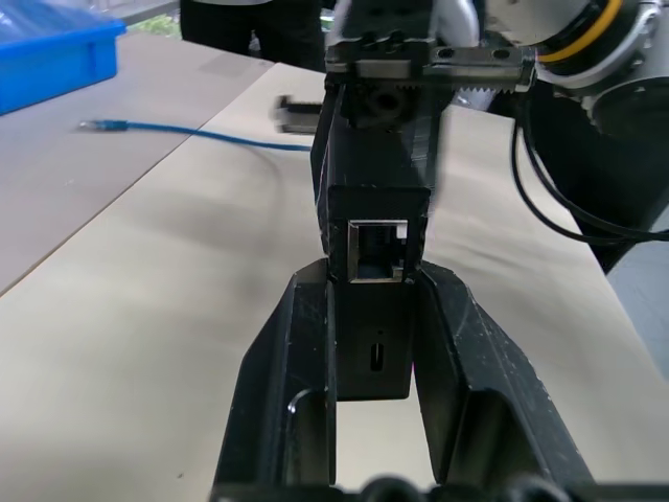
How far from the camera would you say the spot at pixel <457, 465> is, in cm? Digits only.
6.7
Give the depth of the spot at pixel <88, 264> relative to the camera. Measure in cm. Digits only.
24.5
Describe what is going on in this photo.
Black gripper fingers reach in from the bottom and hold a black device with a metal-framed socket and a smaller slot below it. Another robot arm with a gripper is at the top, over a pale tabletop. A blue cable lies on the table, and a blue plastic bin sits in the upper left.
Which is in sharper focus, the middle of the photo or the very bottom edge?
The middle of the photo
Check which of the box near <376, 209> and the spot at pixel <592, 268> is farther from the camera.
spot at pixel <592, 268>
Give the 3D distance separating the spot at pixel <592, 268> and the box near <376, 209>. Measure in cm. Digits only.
32.4
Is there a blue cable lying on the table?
Yes, a blue cable is lying on the table.
